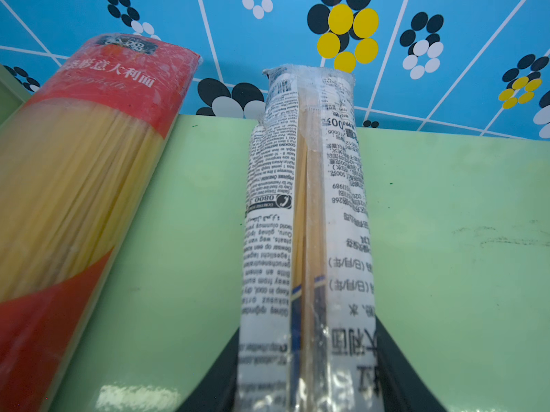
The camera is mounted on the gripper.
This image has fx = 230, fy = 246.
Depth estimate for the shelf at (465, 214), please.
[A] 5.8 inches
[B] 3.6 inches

A

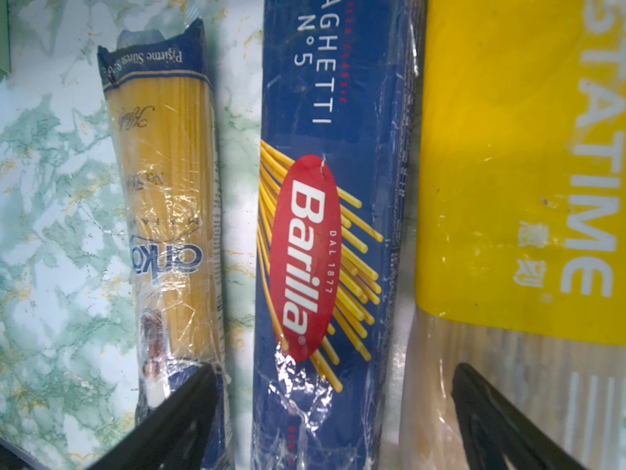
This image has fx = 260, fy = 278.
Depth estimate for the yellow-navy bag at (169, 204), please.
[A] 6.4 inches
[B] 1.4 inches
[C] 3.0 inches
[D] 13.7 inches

A

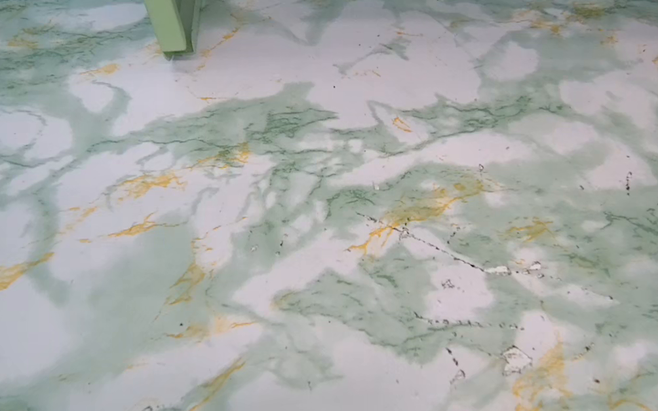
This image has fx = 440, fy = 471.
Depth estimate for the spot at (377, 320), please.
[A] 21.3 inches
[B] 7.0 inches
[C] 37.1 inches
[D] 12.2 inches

B

